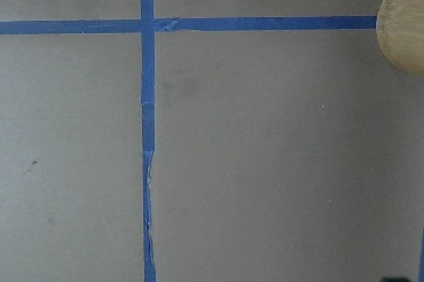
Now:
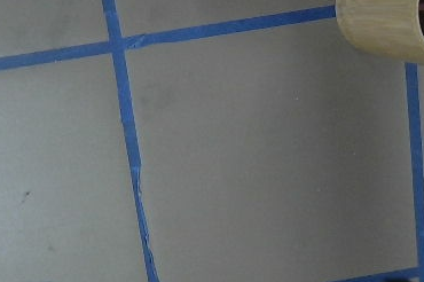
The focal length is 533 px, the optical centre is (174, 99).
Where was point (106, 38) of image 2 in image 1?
[137, 16]
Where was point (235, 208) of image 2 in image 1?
[242, 207]
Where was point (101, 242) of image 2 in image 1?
[102, 222]
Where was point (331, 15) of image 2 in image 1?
[371, 26]
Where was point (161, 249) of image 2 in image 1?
[161, 237]
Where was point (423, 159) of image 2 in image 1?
out of view
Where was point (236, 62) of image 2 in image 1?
[267, 60]
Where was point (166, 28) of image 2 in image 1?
[201, 14]
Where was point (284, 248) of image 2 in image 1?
[285, 254]
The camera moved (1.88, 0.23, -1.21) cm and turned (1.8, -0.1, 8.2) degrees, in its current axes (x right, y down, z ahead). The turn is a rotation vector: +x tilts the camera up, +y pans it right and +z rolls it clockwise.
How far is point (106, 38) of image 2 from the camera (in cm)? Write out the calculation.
Match in image 1: (137, 16)
Lens distortion: small
Without the rotation = (137, 16) rotated by (-1.8, 0.1, -8.2) degrees = (128, 39)
Parallax in x = 128 - 106 = 22 px
Pixels from centre = 128 - 174 = -46 px
Depth = (focal length * move right - pixels from centre * move ahead) / parallax = (533 * 1.88 - (-46) * (-1.21)) / 22 = (1002.04 - 55.66) / 22 = 946.38 / 22 = 43.0 cm
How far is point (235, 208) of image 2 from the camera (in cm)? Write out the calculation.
Match in image 1: (242, 207)
Lens distortion: small
Without the rotation = (242, 207) rotated by (-1.8, 0.1, -8.2) degrees = (259, 214)
Parallax in x = 259 - 235 = 24 px
Pixels from centre = 259 - 174 = 85 px
Depth = (focal length * move right - pixels from centre * move ahead) / parallax = (533 * 1.88 - 85 * (-1.21)) / 24 = (1002.04 - (-102.85)) / 24 = 1104.89 / 24 = 46.0 cm
